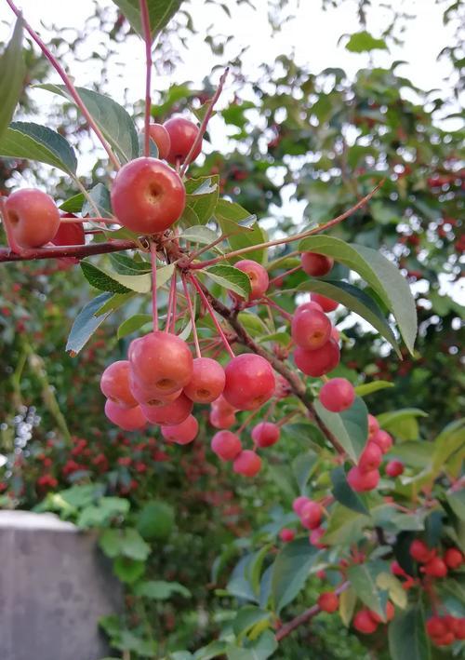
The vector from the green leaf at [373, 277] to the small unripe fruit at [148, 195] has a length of 73 mm.
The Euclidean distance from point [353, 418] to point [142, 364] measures 150 mm.
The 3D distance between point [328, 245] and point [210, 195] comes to 40 mm.
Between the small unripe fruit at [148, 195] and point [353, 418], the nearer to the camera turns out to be the small unripe fruit at [148, 195].
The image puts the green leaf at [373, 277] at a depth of 274 mm.
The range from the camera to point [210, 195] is 283 mm.
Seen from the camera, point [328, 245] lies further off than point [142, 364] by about 42 mm.
